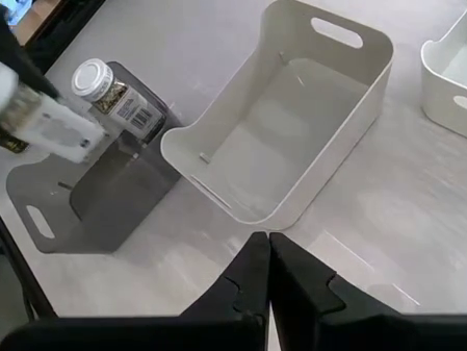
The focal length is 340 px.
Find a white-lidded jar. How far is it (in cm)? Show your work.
Pixel: (119, 100)
Endpoints: (105, 115), (128, 86)
Apparent size = √((128 - 105)² + (115 - 86)²) = 37 px
Physical size ≈ 4.2 cm
Distance = focal length · physical size / apparent size = 340 · 4.2 / 37 = 38.6 cm
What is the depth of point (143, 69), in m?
0.488
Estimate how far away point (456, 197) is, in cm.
29.0
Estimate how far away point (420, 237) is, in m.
0.291
